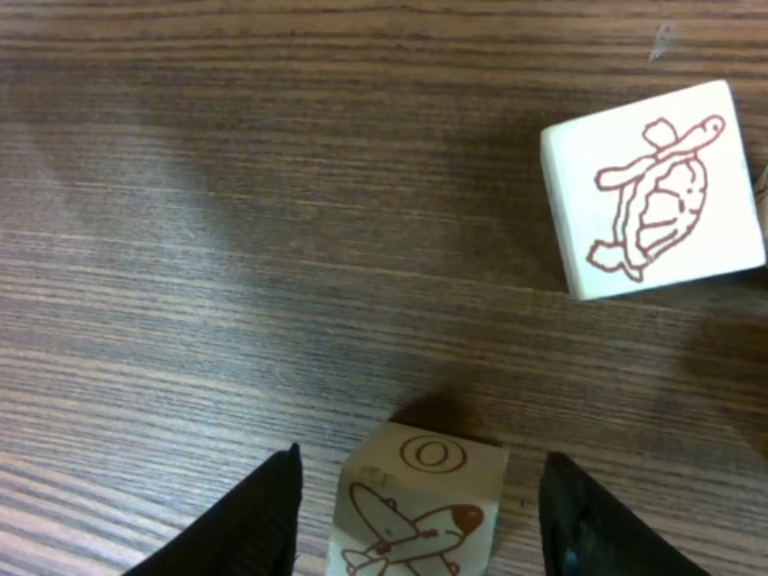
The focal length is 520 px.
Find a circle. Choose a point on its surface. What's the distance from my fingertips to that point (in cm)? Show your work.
Where the fingertips would meet: at (419, 476), depth ~ 9.5 cm
Circle: at (434, 455), depth ~ 10.8 cm
Forward = object depth - fingertip depth = 10.8 - 9.5 = 1.3 cm
Right of the fingertips ~ 0.3 cm
Down from the fingertips ~ 0.0 cm
Total distance = sqrt(forward**2 + right**2 + down**2) = sqrt(1.3**2 + 0.3**2 + 0.0**2) = 1.3 cm
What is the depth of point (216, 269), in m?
0.135
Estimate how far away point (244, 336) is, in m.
0.134
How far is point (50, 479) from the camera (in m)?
0.150
